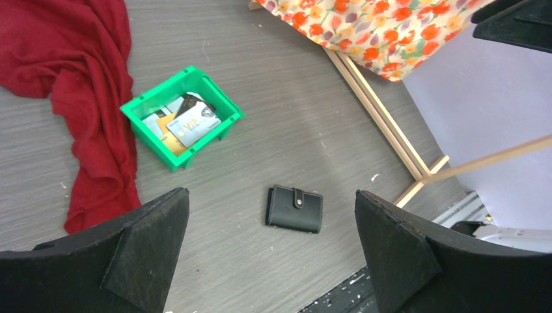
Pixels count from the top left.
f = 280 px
If the camera pans left, does the white VIP card located at column 190, row 126 leave the frame later or earlier than whatever is at the centre right now?
Options: later | earlier

later

Is the horizontal gap from the white VIP card located at column 190, row 126 to the left edge bigger than half the image width?
Options: no | yes

no

